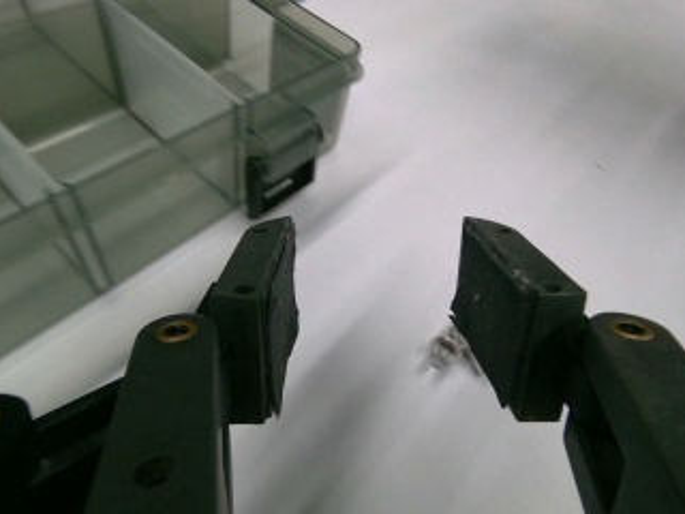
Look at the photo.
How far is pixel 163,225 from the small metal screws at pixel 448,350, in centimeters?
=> 8.8
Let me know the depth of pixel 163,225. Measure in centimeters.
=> 12.8
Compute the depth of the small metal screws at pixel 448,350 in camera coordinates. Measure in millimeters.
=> 136
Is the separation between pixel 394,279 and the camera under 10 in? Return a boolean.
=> true
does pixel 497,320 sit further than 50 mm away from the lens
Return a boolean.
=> true
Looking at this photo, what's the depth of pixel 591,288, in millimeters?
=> 162
